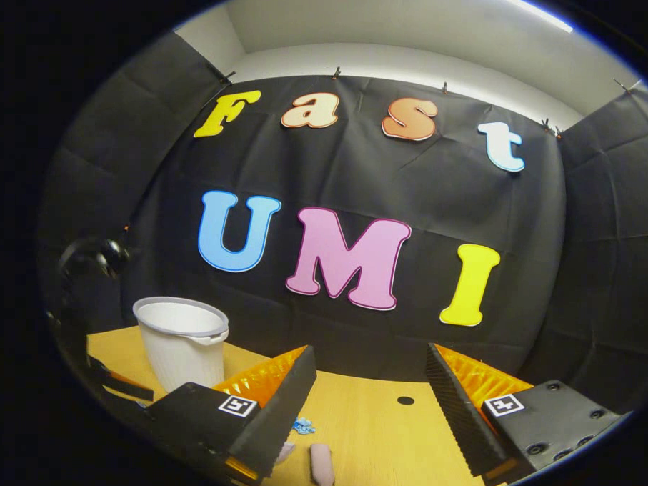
nearer the camera, the spot at pixel (451, 201) or the spot at pixel (195, 336): The spot at pixel (195, 336)
the spot at pixel (479, 280) camera range: 53.3 centimetres
depth of the spot at pixel (191, 199): 73.6 centimetres
